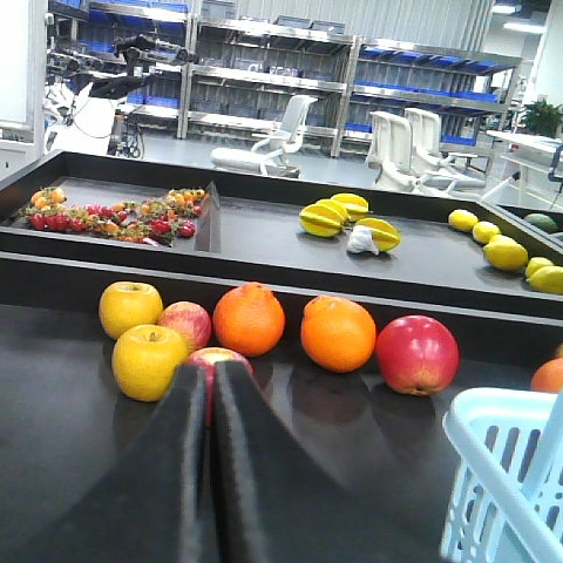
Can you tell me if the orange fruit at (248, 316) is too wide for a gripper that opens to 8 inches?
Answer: no
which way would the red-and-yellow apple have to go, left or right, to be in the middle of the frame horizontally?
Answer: right
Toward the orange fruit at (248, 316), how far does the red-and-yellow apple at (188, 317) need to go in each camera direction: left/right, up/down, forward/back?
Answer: right by 3 inches, up by 0 inches, forward by 1 inch
